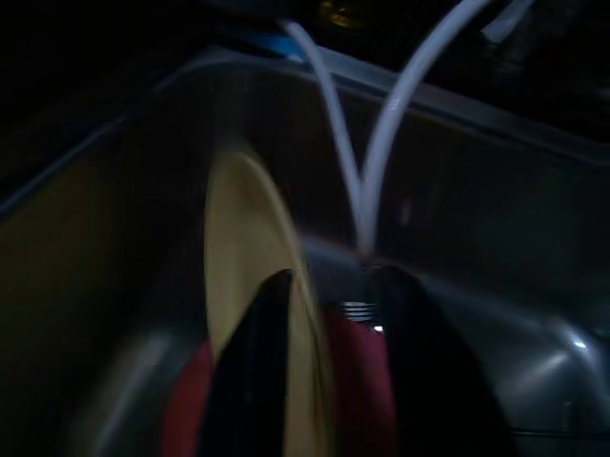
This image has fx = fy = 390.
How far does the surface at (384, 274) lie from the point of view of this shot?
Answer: ~96 millimetres
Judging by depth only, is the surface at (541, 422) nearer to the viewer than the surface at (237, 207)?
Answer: No
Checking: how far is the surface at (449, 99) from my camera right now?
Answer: ~280 millimetres
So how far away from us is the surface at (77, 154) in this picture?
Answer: ~213 millimetres
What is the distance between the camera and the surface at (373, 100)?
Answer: ~277 millimetres
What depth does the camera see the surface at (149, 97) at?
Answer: ~256 millimetres
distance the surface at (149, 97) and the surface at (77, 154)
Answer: ~67 millimetres
